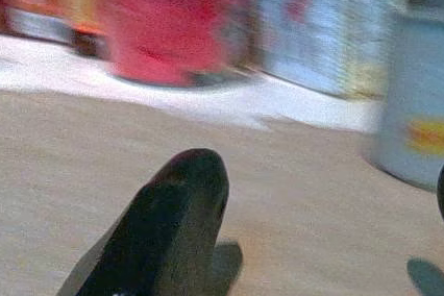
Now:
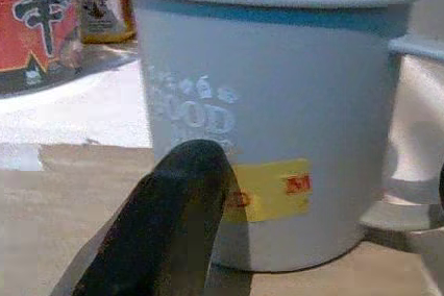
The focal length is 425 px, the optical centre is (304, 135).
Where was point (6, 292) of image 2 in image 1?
[307, 176]
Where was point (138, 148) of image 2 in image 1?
[320, 127]
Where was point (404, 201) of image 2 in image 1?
out of view
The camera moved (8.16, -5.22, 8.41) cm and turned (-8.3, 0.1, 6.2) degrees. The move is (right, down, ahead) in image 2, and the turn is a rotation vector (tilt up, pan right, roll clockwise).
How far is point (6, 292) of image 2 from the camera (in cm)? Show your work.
Match in image 1: (307, 176)
Lens distortion: small
Without the rotation = (307, 176) rotated by (8.3, -0.1, -6.2) degrees = (307, 114)
Shift in x = 307 − 6 = 301 px
Pixels from centre = 307 − 304 = 3 px
Depth = (focal length × move right − pixels from centre × move ahead) ÷ shift = (425 × 8.16 − 3 × 8.41) ÷ 301 = (3468 − 25.23) ÷ 301 = 3442.77 ÷ 301 = 11.4 cm
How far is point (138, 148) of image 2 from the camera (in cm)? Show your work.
Match in image 1: (320, 127)
Lens distortion: small
Without the rotation = (320, 127) rotated by (8.3, -0.1, -6.2) degrees = (315, 63)
Shift in x = 315 − 138 = 177 px
Pixels from centre = 315 − 304 = 11 px
Depth = (focal length × move right − pixels from centre × move ahead) ÷ shift = (425 × 8.16 − 11 × 8.41) ÷ 177 = (3468 − 92.51) ÷ 177 = 3375.49 ÷ 177 = 19.1 cm
